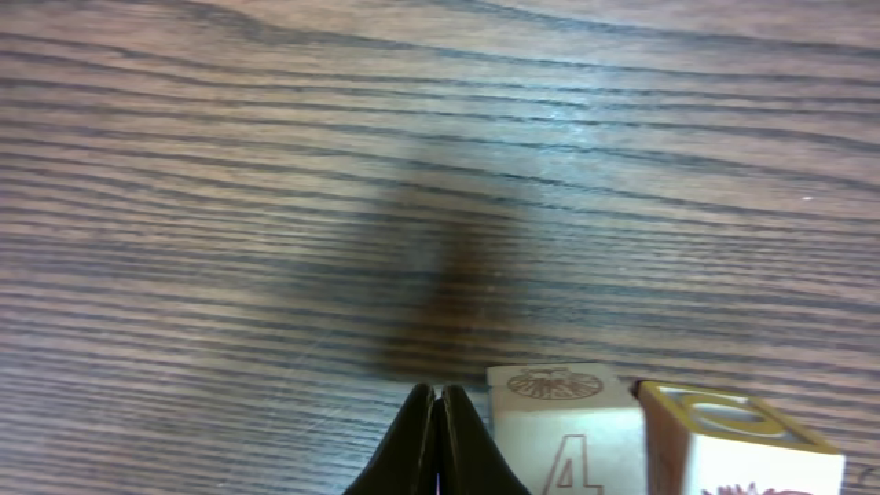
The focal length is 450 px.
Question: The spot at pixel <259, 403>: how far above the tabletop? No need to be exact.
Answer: It's 0 cm up.

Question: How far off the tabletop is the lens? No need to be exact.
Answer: The camera is at 12 cm.

